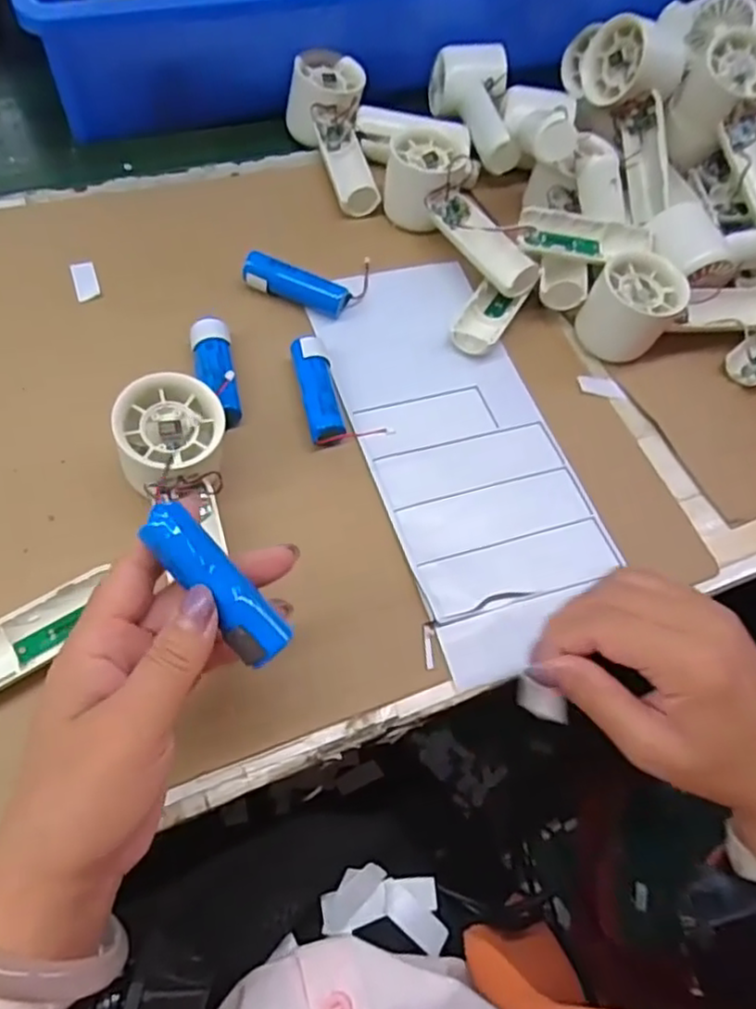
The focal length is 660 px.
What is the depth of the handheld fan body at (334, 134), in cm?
53.7
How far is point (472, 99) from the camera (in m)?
0.53
